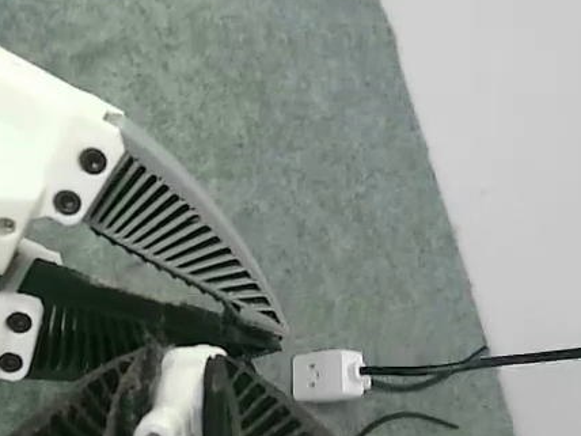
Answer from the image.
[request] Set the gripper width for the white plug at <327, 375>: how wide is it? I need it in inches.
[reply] 1.2 in
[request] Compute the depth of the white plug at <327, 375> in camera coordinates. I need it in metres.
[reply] 0.382 m
